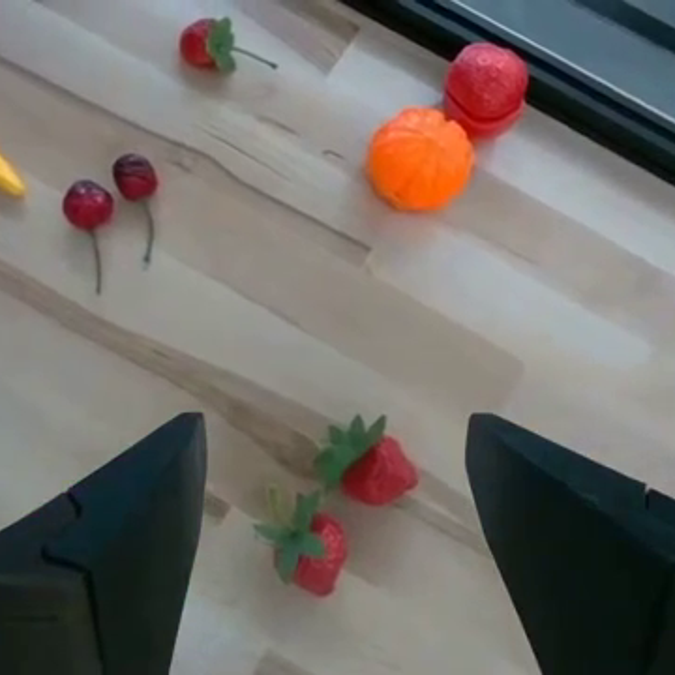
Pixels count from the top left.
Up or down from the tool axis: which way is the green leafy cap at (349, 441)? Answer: Down
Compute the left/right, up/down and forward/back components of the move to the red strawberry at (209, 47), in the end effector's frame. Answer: 5.6 cm to the left; 8.4 cm up; 25.3 cm forward
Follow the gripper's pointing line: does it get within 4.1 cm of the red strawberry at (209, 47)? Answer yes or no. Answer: No
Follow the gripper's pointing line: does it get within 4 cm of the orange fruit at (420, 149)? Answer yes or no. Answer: No
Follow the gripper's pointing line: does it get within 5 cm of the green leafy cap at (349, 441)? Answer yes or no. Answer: No
